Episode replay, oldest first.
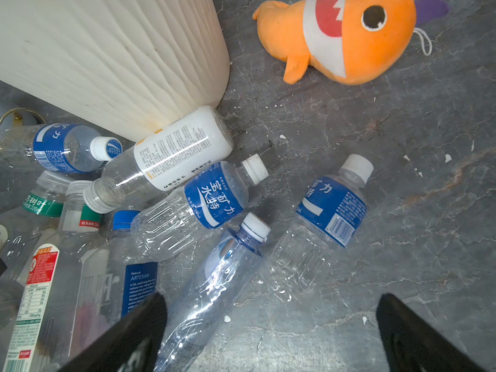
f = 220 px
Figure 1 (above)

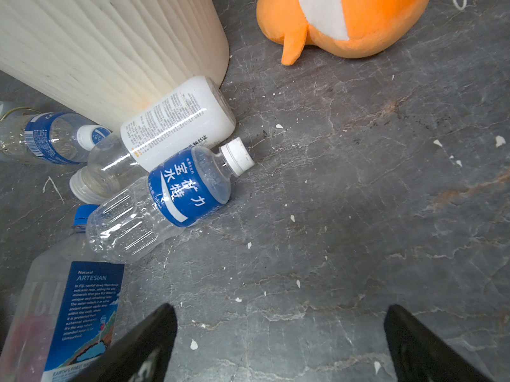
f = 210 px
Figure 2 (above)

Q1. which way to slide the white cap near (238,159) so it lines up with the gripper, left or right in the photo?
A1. Right

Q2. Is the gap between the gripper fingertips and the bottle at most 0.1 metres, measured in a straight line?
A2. No

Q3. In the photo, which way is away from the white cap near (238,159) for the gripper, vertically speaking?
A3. Down

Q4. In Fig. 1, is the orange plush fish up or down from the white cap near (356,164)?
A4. Up

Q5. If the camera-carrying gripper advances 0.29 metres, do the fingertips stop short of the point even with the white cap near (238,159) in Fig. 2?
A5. No

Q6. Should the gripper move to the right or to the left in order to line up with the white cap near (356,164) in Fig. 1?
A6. Right

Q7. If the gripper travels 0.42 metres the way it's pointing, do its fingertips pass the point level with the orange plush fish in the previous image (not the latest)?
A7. Yes

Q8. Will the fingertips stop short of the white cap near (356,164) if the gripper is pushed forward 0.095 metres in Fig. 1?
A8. Yes

